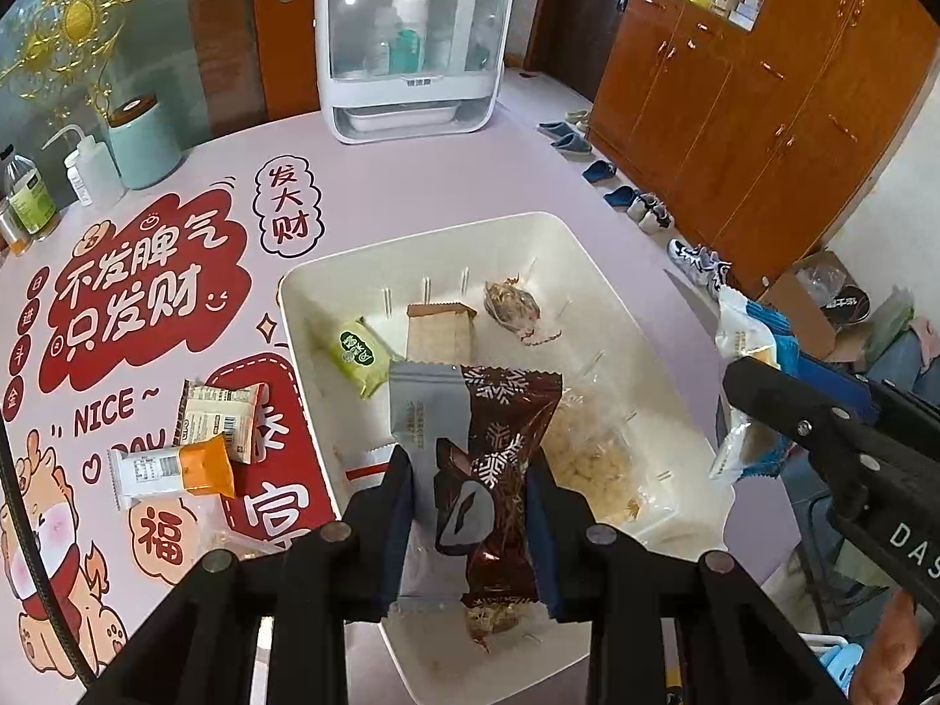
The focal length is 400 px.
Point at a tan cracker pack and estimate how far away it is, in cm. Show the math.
Location: (438, 332)
Edge pixels: (407, 332), (474, 333)
Apparent size = √((474 − 407)² + (333 − 332)²) = 67 px
Actual size ≈ 5.8 cm
Distance from the camera = focal length × actual size ÷ apparent size = 400 × 5.8 ÷ 67 = 34.6 cm
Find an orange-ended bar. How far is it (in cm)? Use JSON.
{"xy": [171, 474], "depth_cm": 24.2}
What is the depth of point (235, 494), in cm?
26.7
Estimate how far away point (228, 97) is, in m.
0.50
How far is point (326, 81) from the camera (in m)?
0.40
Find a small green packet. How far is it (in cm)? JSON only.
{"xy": [360, 355], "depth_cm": 32.2}
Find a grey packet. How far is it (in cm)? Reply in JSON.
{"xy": [423, 410], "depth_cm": 11.4}
